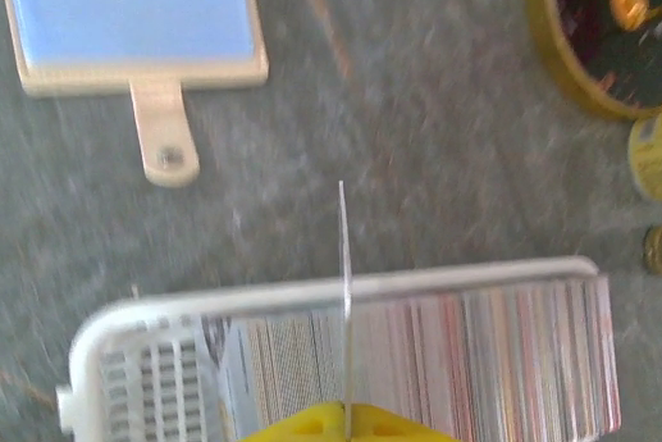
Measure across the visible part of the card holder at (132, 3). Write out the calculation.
Physical size ≈ 10.4 cm
Opposite edges: (17, 62), (268, 62)
Apparent size = 268 - 17 = 251 px
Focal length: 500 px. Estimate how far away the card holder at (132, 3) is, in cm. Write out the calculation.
Depth = focal length * physical size / apparent size = 500 * 10.4 / 251 = 20.7 cm
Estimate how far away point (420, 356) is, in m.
0.217
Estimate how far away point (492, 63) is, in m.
0.310
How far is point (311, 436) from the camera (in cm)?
7.7
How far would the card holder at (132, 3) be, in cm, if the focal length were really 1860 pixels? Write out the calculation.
Depth = focal length * physical size / apparent size = 1860 * 10.4 / 251 = 77.1 cm
